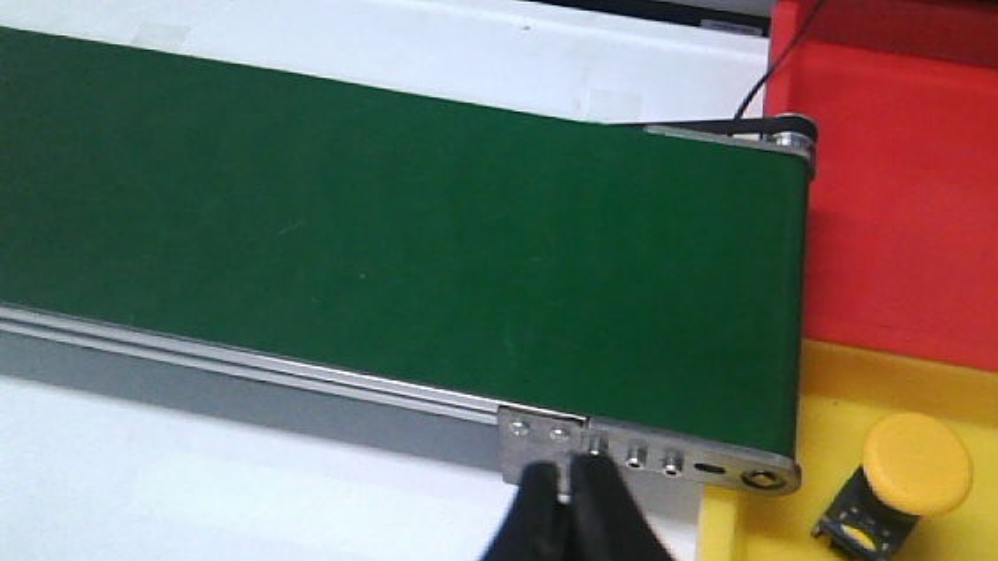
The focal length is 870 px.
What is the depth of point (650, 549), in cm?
8.8
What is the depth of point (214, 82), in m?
0.413
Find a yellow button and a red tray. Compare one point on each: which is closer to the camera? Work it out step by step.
Yellow button: at (913, 462), depth ≈ 30.8 cm
Red tray: at (968, 241), depth ≈ 46.1 cm
Compare the depths: 30.8 < 46.1
Closer: yellow button
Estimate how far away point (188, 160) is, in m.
0.387
